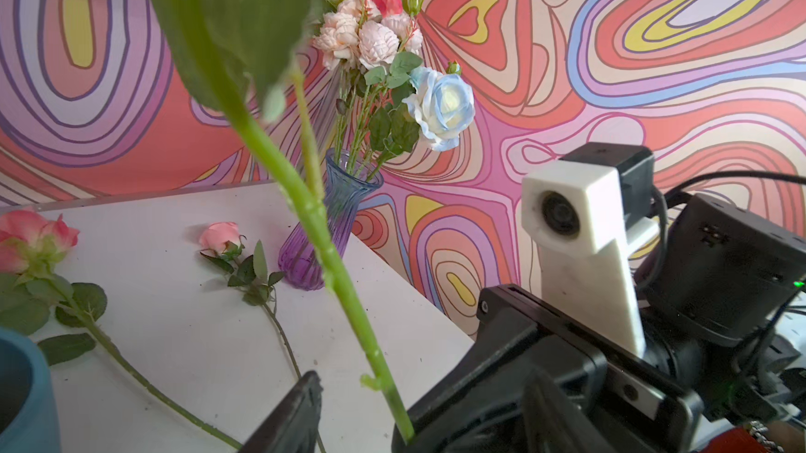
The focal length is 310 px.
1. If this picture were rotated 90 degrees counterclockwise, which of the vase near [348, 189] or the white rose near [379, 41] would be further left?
the white rose
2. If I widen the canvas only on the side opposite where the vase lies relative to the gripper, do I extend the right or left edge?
right
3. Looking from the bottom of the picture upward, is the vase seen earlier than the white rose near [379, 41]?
yes
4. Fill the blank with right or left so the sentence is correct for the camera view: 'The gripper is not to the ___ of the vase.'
left
